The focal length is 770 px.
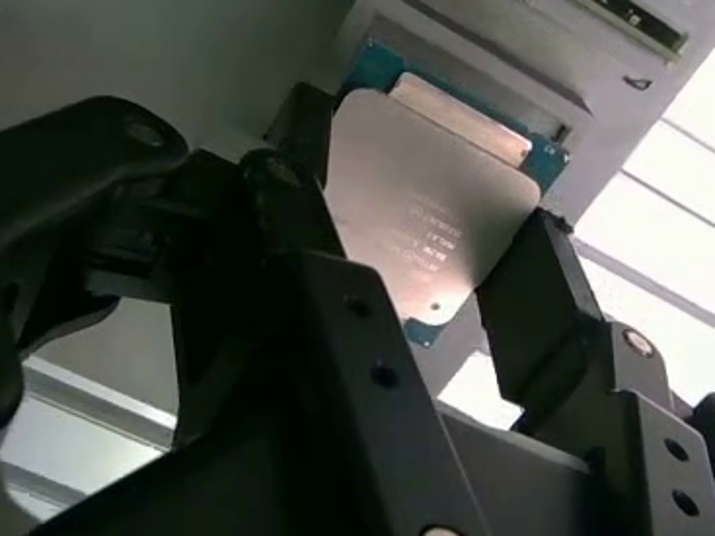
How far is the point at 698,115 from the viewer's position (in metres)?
0.180

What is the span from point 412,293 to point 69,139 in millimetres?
77

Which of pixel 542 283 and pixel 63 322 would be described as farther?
pixel 542 283

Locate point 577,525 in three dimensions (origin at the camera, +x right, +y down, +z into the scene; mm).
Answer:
(24, 27, 83)

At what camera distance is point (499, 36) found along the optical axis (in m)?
0.164

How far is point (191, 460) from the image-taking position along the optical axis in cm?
7.1

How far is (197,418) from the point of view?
3.77 inches

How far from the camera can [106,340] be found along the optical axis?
0.210m

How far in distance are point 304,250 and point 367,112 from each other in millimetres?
48

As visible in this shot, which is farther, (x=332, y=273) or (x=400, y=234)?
(x=400, y=234)

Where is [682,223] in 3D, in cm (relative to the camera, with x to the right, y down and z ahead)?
(8.3, -1.2, 19.6)

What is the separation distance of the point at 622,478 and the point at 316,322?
0.128 ft

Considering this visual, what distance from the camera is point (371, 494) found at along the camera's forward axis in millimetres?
65

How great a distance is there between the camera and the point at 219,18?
6.47 inches

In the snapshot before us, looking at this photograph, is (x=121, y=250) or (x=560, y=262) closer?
(x=121, y=250)

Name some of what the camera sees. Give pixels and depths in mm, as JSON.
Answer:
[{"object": "cpu", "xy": [429, 201], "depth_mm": 143}]

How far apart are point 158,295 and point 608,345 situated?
6.6cm

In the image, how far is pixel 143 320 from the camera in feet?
0.676
